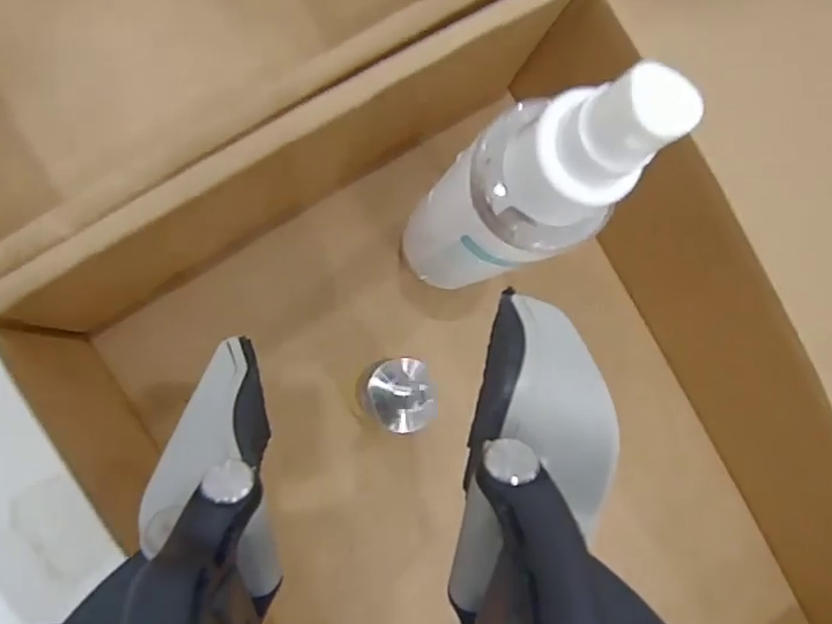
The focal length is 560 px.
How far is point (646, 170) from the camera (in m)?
0.198
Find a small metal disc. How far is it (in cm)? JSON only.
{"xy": [395, 396], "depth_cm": 18.3}
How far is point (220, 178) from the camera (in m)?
0.158
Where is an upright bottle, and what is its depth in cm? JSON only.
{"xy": [530, 184], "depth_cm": 12.3}
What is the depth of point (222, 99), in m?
0.220
